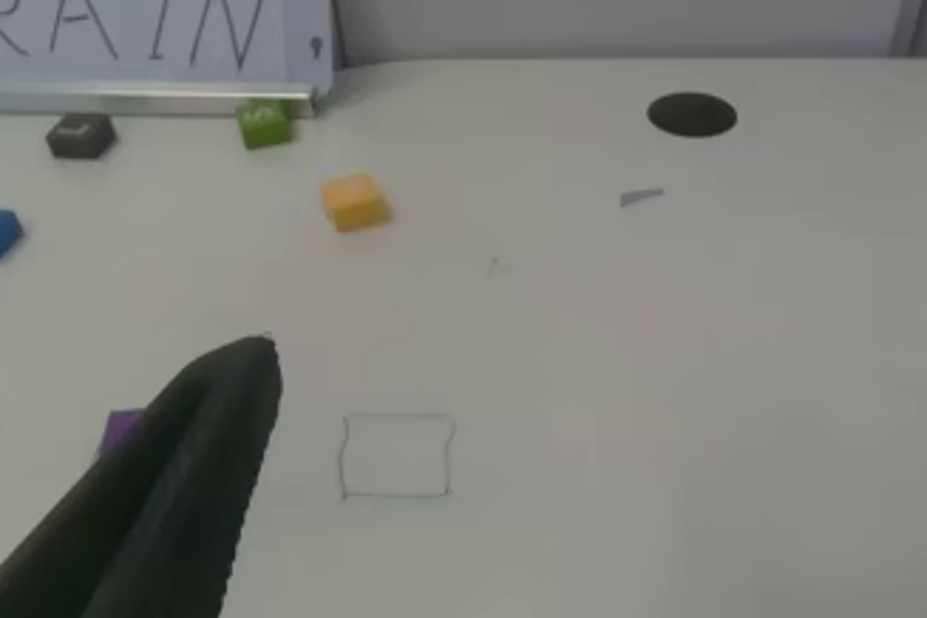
The empty pen square @ (401, 457) less wide than 0.02 meters? Yes or no?
No
please estimate depth for the empty pen square @ (401, 457)
[metres] Digits only.
0.409
